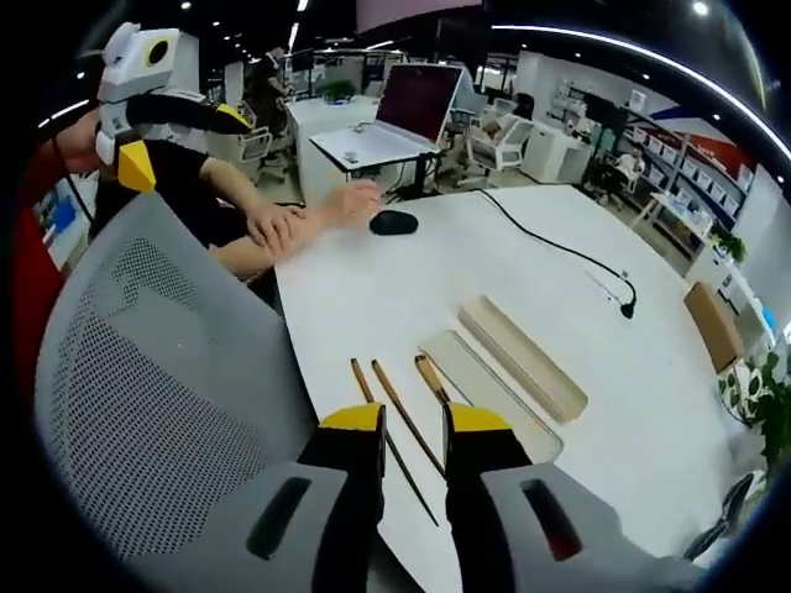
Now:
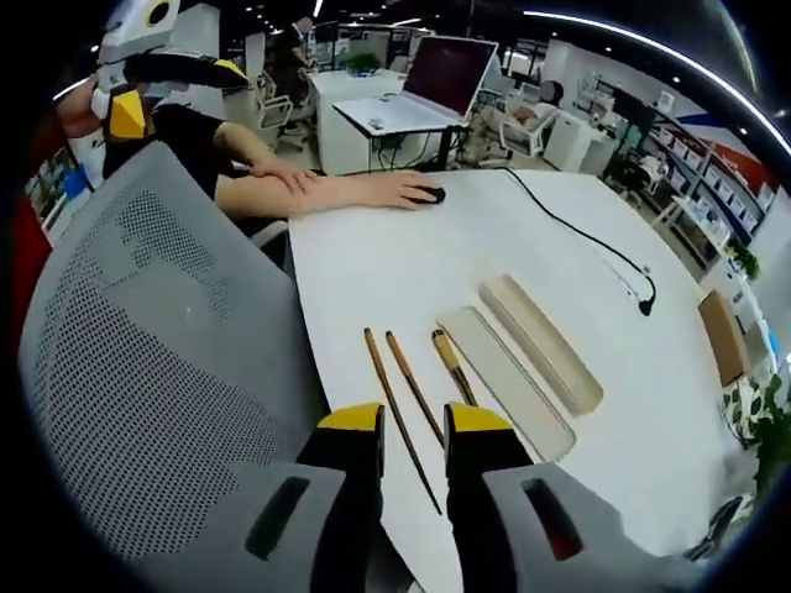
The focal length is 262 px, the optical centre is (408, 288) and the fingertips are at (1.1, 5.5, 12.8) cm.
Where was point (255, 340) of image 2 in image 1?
[250, 375]
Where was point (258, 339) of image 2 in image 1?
[253, 374]
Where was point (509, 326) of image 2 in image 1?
[489, 346]
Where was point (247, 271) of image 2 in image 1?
[239, 312]
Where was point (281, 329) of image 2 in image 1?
[273, 364]
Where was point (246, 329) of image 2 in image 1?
[241, 366]
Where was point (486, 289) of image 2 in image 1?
[464, 312]
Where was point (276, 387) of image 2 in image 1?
[269, 415]
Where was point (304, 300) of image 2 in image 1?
[293, 336]
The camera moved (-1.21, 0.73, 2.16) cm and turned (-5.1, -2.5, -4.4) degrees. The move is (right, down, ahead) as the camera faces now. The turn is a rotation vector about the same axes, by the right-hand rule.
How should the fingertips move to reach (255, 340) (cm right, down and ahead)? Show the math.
Same point in image 1: (250, 375)
Lens distortion: too large to triangulate
Estimated depth ≈ 23.6 cm
Right of the camera ≈ -16.1 cm
Down from the camera ≈ 5.4 cm
Offset = (right, down, depth) - fingertips = (-16.1, 5.4, 23.6) - (1.1, 5.5, 12.8) = (-17.2, -0.1, 10.8) cm
Between the fingers? no
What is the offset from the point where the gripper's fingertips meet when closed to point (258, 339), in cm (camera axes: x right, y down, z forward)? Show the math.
Same point in image 1: (253, 374)
Lens distortion: too large to triangulate
Estimated depth ≈ 24.4 cm
Right of the camera ≈ -16.1 cm
Down from the camera ≈ 5.4 cm
Offset = (right, down, depth) - fingertips = (-16.1, 5.4, 24.4) - (1.1, 5.5, 12.8) = (-17.2, -0.1, 11.6) cm
Between the fingers? no
